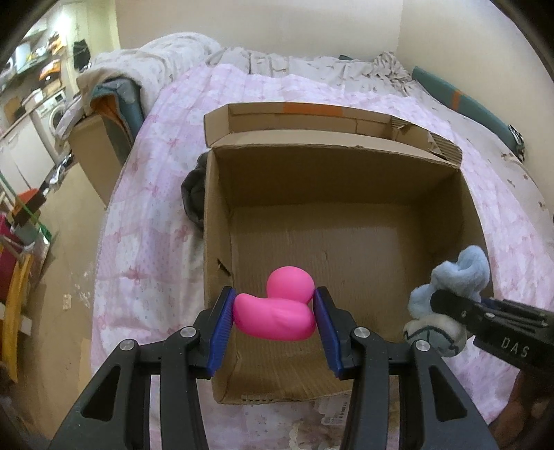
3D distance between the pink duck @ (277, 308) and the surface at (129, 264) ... 8.8 inches
